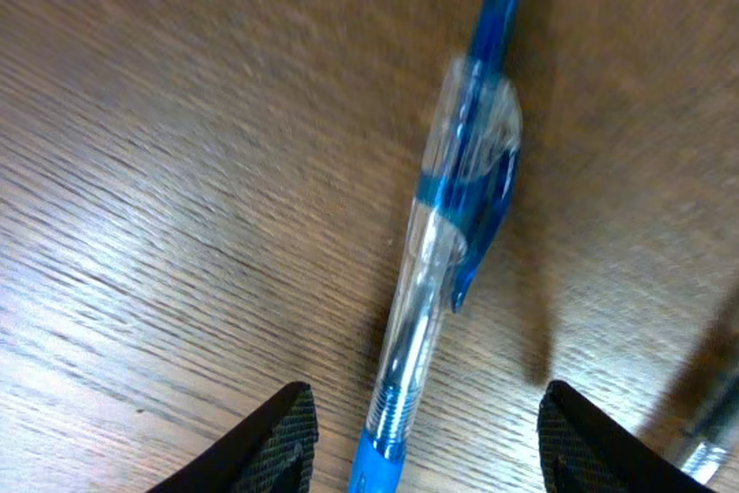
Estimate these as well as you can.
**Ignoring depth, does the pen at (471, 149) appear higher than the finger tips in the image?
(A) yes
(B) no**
(A) yes

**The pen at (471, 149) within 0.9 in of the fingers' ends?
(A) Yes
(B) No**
(B) No

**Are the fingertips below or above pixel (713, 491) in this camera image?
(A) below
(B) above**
(B) above

